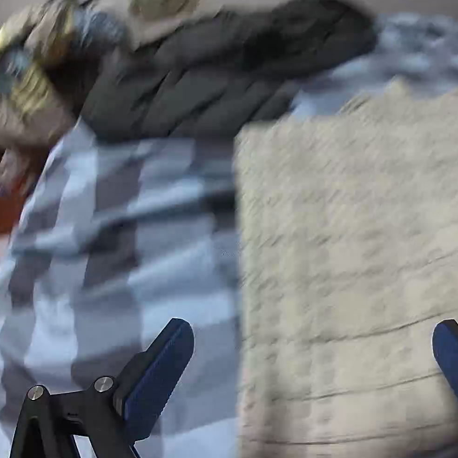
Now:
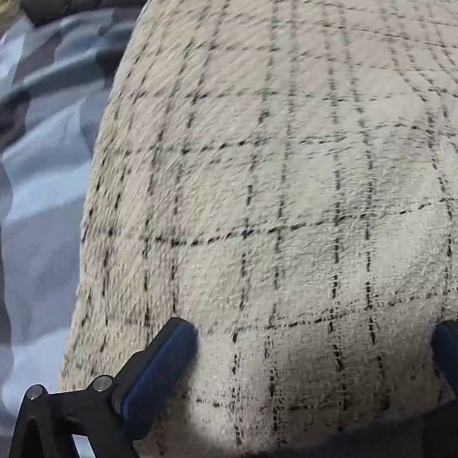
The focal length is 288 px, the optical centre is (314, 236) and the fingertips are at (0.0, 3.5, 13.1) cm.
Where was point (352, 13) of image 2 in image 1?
[403, 147]
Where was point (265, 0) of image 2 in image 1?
[340, 144]
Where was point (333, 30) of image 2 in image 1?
[397, 168]
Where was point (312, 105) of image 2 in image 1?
[402, 240]
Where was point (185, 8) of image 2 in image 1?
[280, 157]
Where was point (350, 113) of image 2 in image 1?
[427, 244]
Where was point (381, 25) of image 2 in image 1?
[425, 155]
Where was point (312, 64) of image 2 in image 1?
[393, 204]
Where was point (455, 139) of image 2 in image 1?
out of view
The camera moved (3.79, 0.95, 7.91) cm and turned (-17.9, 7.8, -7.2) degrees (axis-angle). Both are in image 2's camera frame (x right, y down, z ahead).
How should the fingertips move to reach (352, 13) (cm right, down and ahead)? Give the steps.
Match in image 1: (403, 147)
Lens distortion: too large to triangulate
Estimated depth ≈ 16.4 cm
Right of the camera ≈ 2.7 cm
Down from the camera ≈ -16.6 cm
Offset = (right, down, depth) - fingertips = (2.7, -16.6, 16.4) - (0.0, 3.5, 13.1) = (2.7, -20.1, 3.3) cm
Between the fingers? no
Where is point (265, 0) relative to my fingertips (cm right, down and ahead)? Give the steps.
Match in image 1: (340, 144)
Lens distortion: too large to triangulate
Estimated depth ≈ 15.6 cm
Right of the camera ≈ -3.7 cm
Down from the camera ≈ -17.4 cm
Offset = (right, down, depth) - fingertips = (-3.7, -17.4, 15.6) - (0.0, 3.5, 13.1) = (-3.7, -20.9, 2.5) cm
Between the fingers? no
